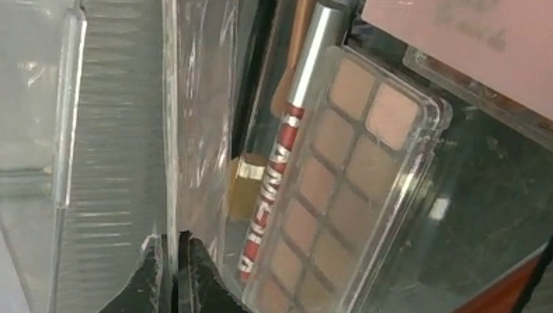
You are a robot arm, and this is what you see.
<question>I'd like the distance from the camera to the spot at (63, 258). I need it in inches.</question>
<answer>Around 8.8 in.</answer>
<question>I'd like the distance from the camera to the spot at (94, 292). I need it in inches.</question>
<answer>Around 9.4 in.</answer>
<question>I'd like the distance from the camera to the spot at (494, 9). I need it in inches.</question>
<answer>Around 6.2 in.</answer>
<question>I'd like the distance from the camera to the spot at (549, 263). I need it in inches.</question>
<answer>Around 5.0 in.</answer>
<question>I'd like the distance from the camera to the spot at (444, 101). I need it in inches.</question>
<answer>Around 7.7 in.</answer>
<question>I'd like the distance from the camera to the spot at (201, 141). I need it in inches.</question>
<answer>Around 6.2 in.</answer>
